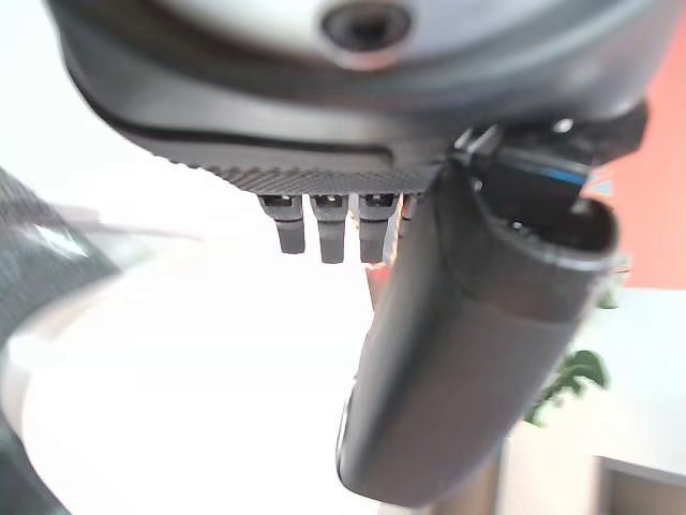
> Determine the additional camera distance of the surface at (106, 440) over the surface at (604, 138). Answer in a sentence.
The camera's distance to the surface at (106, 440) is greater than its distance to the surface at (604, 138) by 108 millimeters.
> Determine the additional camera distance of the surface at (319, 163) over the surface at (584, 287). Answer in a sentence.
The camera's distance to the surface at (319, 163) is greater than its distance to the surface at (584, 287) by 21 millimeters.
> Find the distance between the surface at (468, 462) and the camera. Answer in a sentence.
The surface at (468, 462) sits 68 millimeters from the camera.
